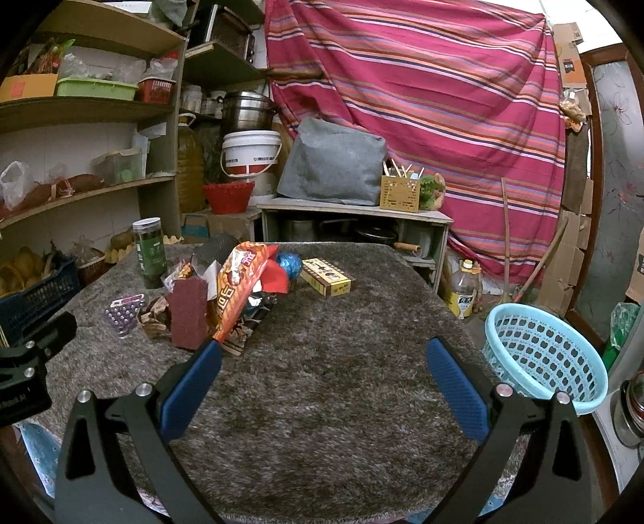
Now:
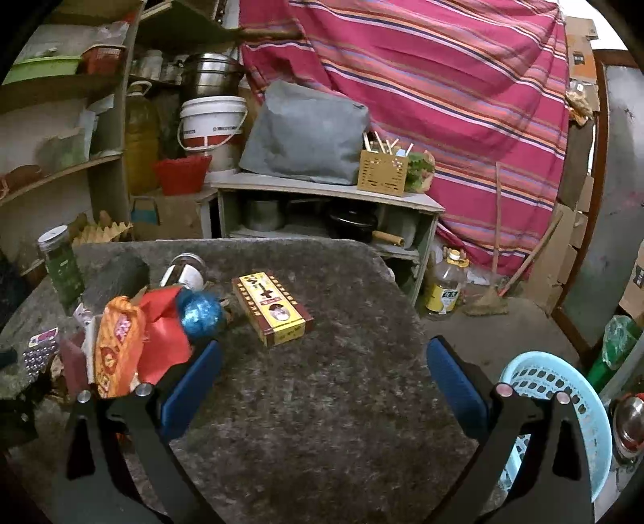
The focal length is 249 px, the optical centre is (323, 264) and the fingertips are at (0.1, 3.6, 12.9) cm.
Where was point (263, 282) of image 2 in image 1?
[317, 263]
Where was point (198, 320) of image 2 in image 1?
[289, 265]
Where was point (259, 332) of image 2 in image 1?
[320, 287]
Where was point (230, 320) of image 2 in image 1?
[298, 281]
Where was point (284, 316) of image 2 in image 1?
[336, 278]
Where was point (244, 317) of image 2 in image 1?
[306, 283]
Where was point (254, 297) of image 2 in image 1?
[314, 269]
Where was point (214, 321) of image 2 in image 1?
[298, 268]
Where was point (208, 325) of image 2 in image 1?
[295, 270]
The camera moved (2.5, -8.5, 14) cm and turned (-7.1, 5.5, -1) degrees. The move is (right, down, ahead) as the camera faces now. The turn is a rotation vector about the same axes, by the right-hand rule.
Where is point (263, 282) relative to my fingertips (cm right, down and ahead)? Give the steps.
Match in image 1: (317, 263)
Lens distortion: small
Corrected for the turn = (317, 263) rotated by (7.1, -5.5, 1) degrees = (293, 232)
Disparity in y = 232 − 282 = -50 px
Pixels from centre = 232 − 264 = -32 px
Depth = (focal length × move down − pixels from centre × move ahead) / disparity = (249 × (-8.5) − (-32) × 14) / (-50) = (-2116.5 − (-448)) / (-50) = -1668.5 / (-50) = 33.4 cm
Right of the camera ≈ -8.3 cm
Down from the camera ≈ 2.5 cm
Offset = (right, down, depth) − fingertips = (-8.3, 2.5, 33.4) − (0.1, 3.6, 12.9) = (-8.4, -1.1, 20.5) cm
Between the fingers? no
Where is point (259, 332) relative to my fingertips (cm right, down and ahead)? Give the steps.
Match in image 1: (320, 287)
Lens distortion: small
Corrected for the turn = (320, 287) rotated by (7.1, -5.5, 1) degrees = (296, 256)
Disparity in y = 256 − 332 = -76 px
Pixels from centre = 256 − 264 = -8 px
Depth = (focal length × move down − pixels from centre × move ahead) / disparity = (249 × (-8.5) − (-8) × 14) / (-76) = (-2116.5 − (-112)) / (-76) = -2004.5 / (-76) = 26.4 cm
Right of the camera ≈ -7.1 cm
Down from the camera ≈ 7.6 cm
Offset = (right, down, depth) − fingertips = (-7.1, 7.6, 26.4) − (0.1, 3.6, 12.9) = (-7.2, 4.0, 13.5) cm
Between the fingers? no
